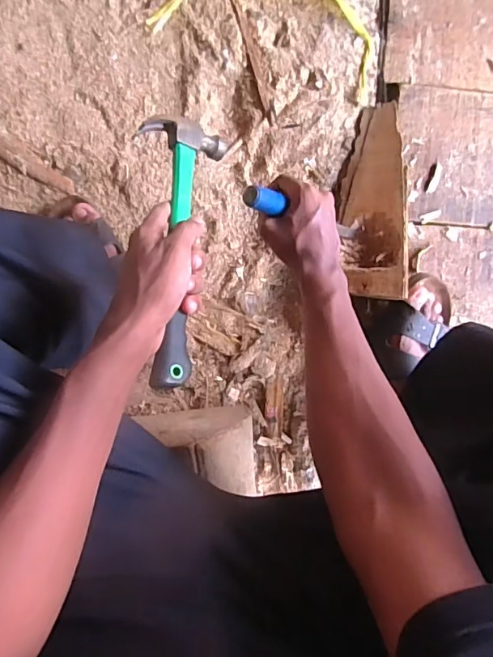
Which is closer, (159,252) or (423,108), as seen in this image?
(159,252)

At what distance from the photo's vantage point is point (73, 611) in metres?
0.335

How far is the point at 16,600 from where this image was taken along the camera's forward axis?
0.297 meters

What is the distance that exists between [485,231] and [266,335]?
1.130ft

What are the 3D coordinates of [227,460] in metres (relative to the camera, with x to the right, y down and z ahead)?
(-0.022, 0.152, 0.567)

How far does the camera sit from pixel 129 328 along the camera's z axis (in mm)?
345

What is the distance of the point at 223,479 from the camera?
55.5 cm

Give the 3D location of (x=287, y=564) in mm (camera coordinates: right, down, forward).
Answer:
(31, 179, 382)

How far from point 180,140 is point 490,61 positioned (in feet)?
1.631

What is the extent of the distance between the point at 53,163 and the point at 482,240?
2.014ft

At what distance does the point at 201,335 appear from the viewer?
2.276 feet

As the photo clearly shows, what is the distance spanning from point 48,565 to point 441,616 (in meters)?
0.234

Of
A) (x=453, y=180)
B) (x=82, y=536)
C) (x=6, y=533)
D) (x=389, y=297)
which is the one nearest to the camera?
(x=6, y=533)

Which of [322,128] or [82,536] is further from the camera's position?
[322,128]

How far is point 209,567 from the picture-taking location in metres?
0.368

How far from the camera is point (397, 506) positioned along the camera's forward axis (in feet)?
1.084

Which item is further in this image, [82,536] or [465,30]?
[465,30]

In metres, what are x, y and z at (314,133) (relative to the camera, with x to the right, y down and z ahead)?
(0.094, -0.272, 0.654)

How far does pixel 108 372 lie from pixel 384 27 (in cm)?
61.4

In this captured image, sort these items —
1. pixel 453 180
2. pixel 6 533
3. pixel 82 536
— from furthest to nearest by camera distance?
pixel 453 180 > pixel 82 536 > pixel 6 533

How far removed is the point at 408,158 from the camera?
26.21 inches

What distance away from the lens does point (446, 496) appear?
33.8 cm

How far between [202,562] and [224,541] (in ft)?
0.079
